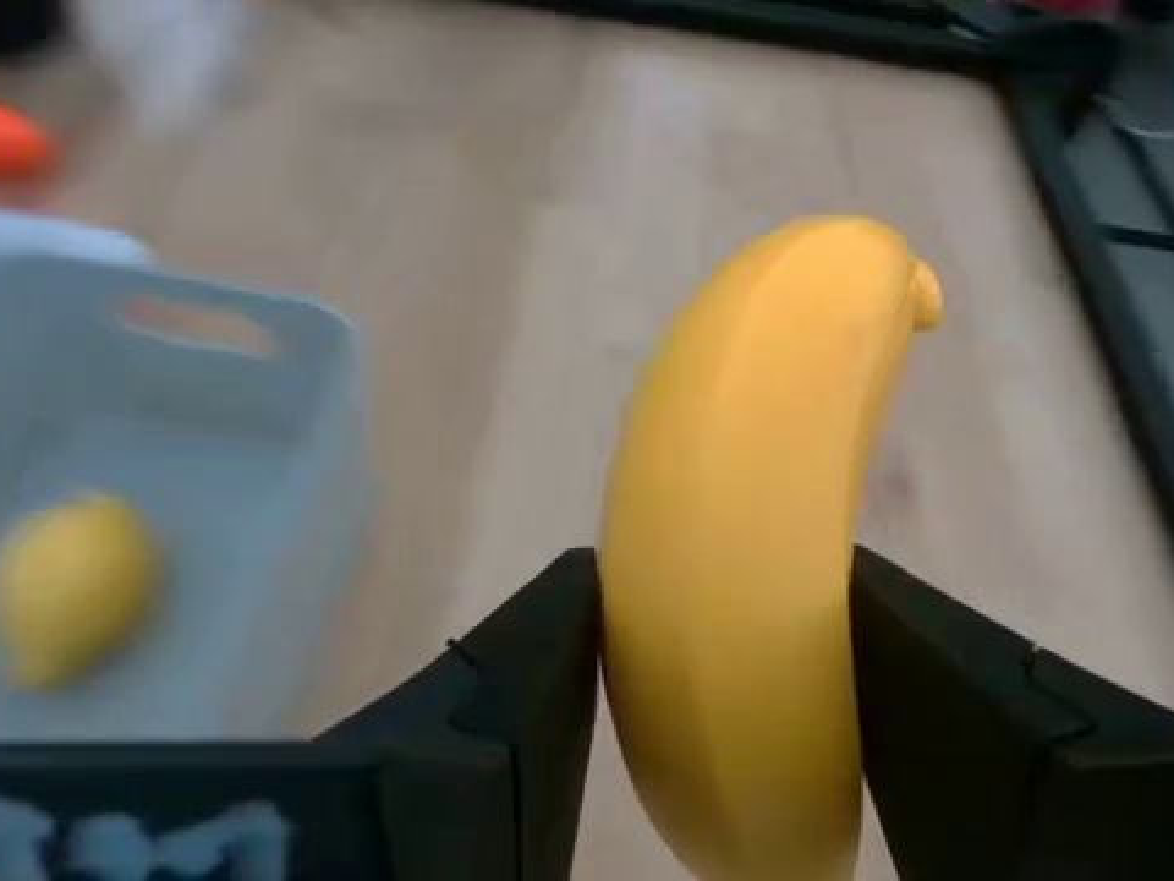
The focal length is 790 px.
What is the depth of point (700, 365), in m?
0.10
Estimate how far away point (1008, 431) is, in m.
0.40
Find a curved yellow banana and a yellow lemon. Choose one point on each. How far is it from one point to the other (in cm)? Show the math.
Curved yellow banana: pixel (761, 395), depth ≈ 9.4 cm
Yellow lemon: pixel (77, 571), depth ≈ 25.2 cm
Gap across the image ≈ 20.2 cm
Depth gap = 25.2 − 9.4 = 15.8 cm
Straight-line distance = √(gap across the image² + depth gap²) = √(20.2² + 15.8²) = 25.6 cm
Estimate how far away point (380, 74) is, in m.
0.53
